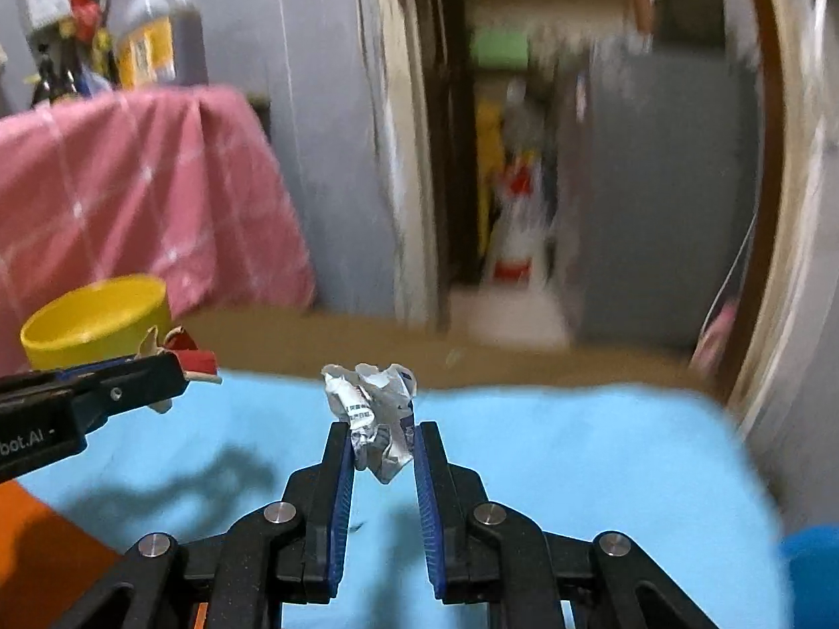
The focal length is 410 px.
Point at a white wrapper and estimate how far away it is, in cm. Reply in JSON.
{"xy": [372, 400], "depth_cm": 12.6}
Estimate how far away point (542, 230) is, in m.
1.451
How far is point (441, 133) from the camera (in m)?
0.715
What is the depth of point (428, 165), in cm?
65.4
